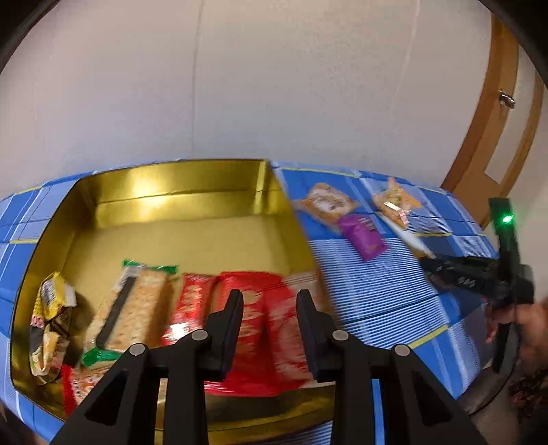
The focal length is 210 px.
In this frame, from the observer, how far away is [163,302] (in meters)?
0.152

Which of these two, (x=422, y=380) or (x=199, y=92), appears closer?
(x=422, y=380)

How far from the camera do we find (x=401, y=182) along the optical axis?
1.325 feet

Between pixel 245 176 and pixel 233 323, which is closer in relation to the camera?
pixel 233 323

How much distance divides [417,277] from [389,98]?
0.363m

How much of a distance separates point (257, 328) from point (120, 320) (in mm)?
104

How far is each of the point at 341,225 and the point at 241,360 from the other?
18.1 centimetres

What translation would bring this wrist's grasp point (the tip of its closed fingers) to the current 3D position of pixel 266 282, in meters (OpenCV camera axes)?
(-0.002, 0.003, 0.051)

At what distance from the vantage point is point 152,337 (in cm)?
12.2

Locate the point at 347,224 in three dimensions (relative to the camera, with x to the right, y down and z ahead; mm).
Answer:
(92, -17, 235)

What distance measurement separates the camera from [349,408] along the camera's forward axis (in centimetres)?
4.1

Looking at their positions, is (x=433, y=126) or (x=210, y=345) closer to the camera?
(x=210, y=345)

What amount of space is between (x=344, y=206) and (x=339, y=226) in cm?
3.6

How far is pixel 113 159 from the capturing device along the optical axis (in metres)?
0.314

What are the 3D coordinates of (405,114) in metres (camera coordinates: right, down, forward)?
(0.314, -0.286, 0.344)

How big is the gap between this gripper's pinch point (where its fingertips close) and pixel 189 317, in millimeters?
66

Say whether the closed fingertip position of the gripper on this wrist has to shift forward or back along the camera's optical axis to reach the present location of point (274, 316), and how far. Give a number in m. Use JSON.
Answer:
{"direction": "forward", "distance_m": 0.024}

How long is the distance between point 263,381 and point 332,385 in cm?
6.0

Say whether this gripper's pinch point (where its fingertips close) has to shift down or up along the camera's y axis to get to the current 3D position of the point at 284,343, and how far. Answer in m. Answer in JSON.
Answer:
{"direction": "down", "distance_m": 0.042}

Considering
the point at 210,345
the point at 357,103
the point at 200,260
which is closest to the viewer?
the point at 210,345

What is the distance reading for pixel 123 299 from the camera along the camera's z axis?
0.436ft

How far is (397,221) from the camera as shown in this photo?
0.279m

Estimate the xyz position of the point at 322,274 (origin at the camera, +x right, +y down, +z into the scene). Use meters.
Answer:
(0.039, 0.026, 0.150)

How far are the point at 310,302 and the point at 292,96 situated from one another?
35.1 cm

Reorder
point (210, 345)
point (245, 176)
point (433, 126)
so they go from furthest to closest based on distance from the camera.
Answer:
point (433, 126), point (245, 176), point (210, 345)

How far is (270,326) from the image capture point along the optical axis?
0.496 ft

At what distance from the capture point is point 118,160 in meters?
0.319
